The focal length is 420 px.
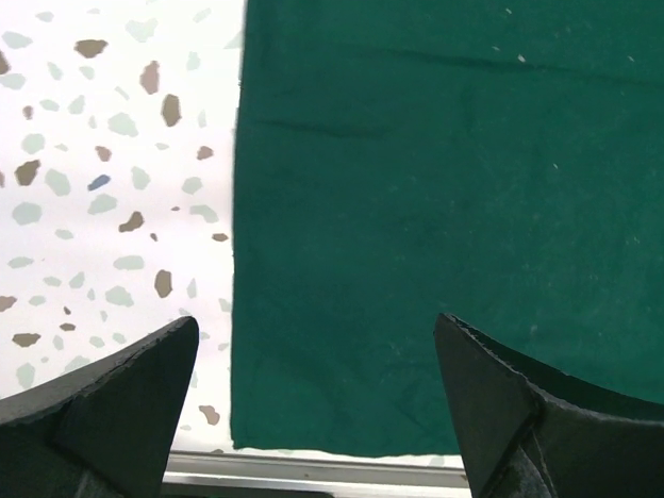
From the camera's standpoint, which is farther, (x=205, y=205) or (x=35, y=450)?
(x=205, y=205)

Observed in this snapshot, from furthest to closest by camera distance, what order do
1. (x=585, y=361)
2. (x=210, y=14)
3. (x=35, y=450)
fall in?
(x=585, y=361) → (x=210, y=14) → (x=35, y=450)

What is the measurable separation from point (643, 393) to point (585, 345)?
2.78 inches

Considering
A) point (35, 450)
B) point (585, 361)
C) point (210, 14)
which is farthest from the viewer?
point (585, 361)

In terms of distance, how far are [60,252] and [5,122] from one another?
0.294ft

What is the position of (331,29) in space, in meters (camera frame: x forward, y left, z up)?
(0.265, 0.000, 0.141)

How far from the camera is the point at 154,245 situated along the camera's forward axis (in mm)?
292

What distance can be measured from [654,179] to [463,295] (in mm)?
160

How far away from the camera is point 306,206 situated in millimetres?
288

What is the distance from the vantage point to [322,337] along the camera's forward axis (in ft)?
1.00

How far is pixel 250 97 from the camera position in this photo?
27.3cm

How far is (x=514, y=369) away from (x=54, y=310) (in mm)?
317

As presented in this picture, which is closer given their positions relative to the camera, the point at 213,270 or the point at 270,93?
the point at 270,93

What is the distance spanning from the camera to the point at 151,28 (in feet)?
0.86

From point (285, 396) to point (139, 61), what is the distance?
25.3 centimetres

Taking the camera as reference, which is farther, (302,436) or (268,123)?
(302,436)

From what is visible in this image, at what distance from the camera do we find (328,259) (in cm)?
29.5

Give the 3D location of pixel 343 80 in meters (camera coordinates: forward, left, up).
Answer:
(0.272, -0.007, 0.111)

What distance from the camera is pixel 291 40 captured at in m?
0.27

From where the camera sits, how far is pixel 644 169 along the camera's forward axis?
29.0 centimetres

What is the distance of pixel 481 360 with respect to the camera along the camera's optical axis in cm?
10.1

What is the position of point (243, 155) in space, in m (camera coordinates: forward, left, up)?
(0.281, 0.060, 0.063)

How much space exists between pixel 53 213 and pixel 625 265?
1.352 feet
